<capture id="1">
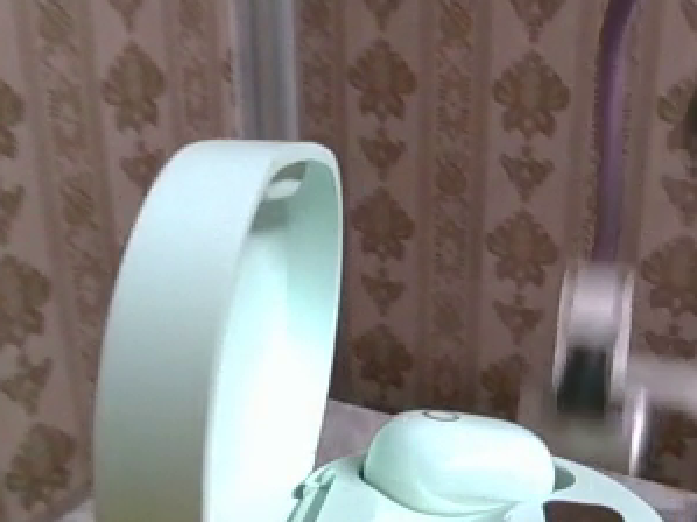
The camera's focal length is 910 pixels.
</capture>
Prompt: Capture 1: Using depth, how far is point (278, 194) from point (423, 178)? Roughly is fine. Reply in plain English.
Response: Somewhere around 29 in.

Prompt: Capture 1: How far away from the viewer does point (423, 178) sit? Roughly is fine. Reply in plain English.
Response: About 32 in from the camera.

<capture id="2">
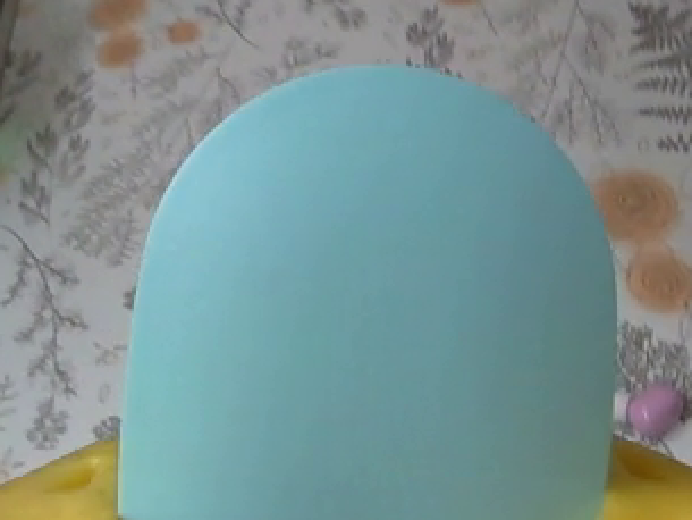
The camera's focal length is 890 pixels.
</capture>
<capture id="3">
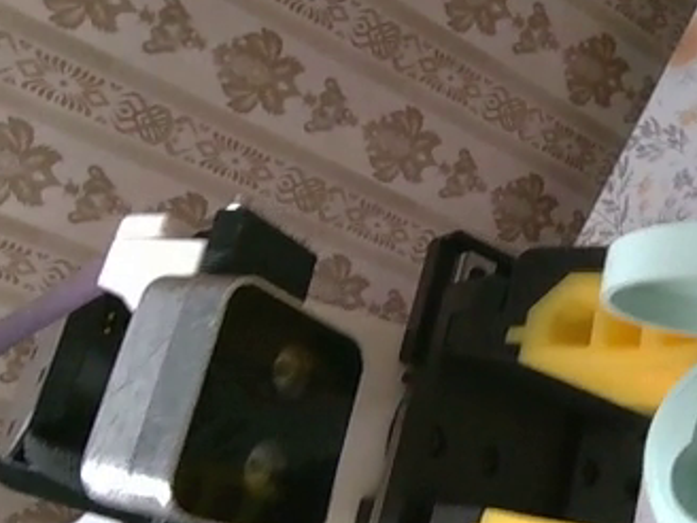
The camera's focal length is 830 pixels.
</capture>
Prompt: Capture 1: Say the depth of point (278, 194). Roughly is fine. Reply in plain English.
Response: The depth is 3 in.

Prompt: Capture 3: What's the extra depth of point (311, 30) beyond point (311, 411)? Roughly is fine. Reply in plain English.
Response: 21 in more distance.

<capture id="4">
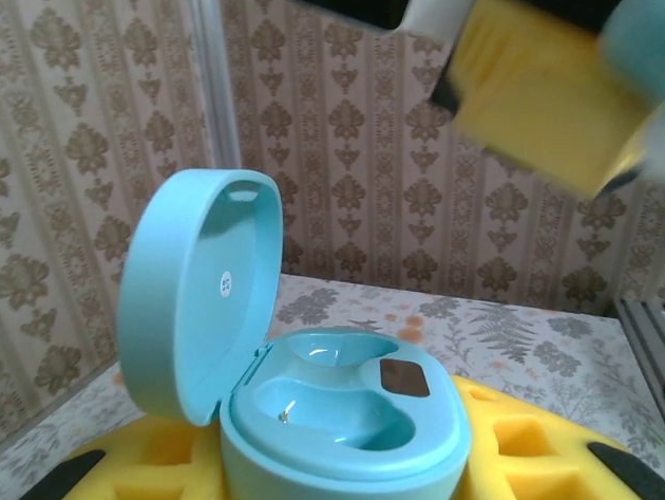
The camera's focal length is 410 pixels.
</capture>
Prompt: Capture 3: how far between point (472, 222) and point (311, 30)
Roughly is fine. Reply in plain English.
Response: Straight line: 9 in.

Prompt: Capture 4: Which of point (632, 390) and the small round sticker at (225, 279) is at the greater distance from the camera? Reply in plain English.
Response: Point (632, 390) is further.

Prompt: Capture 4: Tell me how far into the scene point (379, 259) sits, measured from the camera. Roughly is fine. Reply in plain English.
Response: 32 in.

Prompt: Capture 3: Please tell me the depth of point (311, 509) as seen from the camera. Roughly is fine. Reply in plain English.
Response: 6 in.

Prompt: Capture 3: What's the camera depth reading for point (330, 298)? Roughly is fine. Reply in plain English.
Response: About 29 in.

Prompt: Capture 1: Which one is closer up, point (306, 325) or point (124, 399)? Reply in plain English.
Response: Point (124, 399), by the look of it.

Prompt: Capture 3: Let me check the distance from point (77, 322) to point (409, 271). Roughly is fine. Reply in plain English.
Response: Around 22 in, point to point.

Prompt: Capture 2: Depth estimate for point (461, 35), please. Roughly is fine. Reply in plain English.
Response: 19 in from the camera.

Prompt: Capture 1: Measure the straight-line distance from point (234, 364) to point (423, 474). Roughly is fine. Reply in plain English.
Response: About 1 in apart.

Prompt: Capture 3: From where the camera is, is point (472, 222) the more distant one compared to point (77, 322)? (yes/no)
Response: yes

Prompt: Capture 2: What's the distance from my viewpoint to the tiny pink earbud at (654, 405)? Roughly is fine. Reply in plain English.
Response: It's 13 in away.

